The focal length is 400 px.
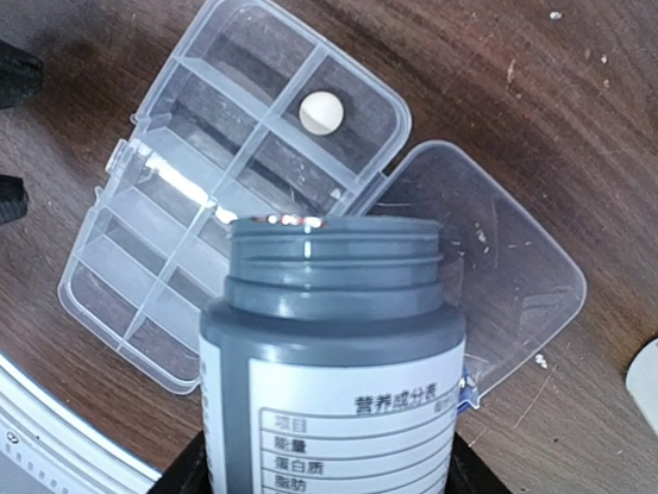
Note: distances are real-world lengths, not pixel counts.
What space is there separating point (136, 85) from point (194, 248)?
2.33 inches

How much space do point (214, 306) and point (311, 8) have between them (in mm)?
88

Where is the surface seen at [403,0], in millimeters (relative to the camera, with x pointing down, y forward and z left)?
(-70, 100, -22)

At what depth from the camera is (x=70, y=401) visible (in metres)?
0.178

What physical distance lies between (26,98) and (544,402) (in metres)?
0.221

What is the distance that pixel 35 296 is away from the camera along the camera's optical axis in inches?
6.02

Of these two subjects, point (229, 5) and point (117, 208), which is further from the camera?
point (117, 208)

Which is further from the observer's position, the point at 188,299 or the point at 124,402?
the point at 124,402

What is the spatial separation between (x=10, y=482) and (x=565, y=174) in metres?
0.447

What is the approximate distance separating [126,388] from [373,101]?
16.3 centimetres

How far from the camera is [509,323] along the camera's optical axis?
135 millimetres

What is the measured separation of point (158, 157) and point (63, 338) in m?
0.108

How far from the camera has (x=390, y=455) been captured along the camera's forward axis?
0.179 feet

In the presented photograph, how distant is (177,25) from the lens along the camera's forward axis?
0.107 metres

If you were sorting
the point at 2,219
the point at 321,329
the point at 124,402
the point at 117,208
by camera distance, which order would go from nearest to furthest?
the point at 321,329 < the point at 2,219 < the point at 117,208 < the point at 124,402

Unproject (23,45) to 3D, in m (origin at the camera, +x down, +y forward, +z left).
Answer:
(-0.077, 0.110, 0.118)

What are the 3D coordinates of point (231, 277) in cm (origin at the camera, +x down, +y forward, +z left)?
(0.5, 6.7, 1.7)

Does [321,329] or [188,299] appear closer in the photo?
[321,329]

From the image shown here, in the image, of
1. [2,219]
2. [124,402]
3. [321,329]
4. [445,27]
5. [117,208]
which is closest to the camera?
[321,329]

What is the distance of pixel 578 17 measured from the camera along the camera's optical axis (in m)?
0.095

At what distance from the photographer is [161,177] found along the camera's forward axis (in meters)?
0.125

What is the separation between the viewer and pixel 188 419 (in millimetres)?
169

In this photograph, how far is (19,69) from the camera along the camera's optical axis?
7.9 centimetres
